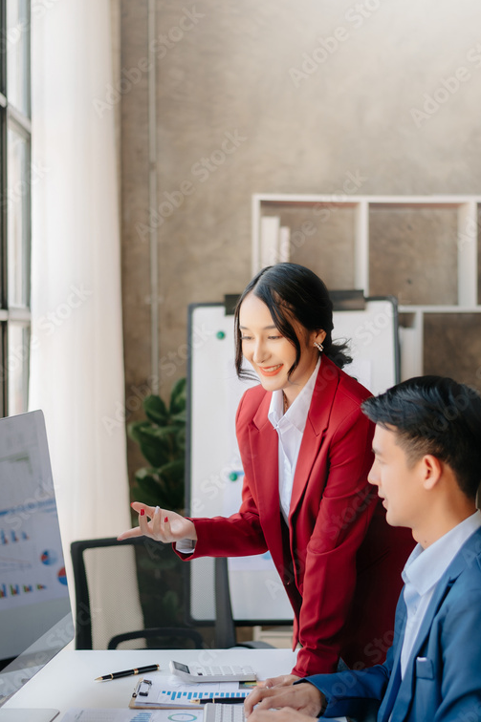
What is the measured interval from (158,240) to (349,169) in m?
0.96

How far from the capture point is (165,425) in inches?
128

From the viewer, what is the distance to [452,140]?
12.1 feet

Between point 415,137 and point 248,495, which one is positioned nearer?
point 248,495

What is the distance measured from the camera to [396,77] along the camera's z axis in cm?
365

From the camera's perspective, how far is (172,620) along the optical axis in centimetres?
216

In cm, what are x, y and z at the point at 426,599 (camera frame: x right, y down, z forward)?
(31, 40, 126)

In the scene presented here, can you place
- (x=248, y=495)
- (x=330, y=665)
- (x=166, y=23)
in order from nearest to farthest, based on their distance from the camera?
(x=330, y=665) < (x=248, y=495) < (x=166, y=23)

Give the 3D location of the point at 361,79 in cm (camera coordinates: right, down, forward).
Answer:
(57, -132, 364)

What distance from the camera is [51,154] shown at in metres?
2.58

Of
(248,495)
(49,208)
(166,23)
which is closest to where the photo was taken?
(248,495)

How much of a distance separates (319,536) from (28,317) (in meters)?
1.56

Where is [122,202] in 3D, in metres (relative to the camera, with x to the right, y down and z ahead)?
(-0.55, -0.74, 3.59)

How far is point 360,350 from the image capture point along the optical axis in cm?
289

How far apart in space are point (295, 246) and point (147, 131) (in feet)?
2.85

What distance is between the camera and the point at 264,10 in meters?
3.61

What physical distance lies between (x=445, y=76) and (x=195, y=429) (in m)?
2.12

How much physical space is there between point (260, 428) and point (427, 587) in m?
0.69

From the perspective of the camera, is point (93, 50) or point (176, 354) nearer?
point (93, 50)

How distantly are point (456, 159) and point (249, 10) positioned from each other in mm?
1200

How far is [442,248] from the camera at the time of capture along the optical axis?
369cm

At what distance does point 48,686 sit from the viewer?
1.48 m

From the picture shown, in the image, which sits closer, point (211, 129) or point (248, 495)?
point (248, 495)
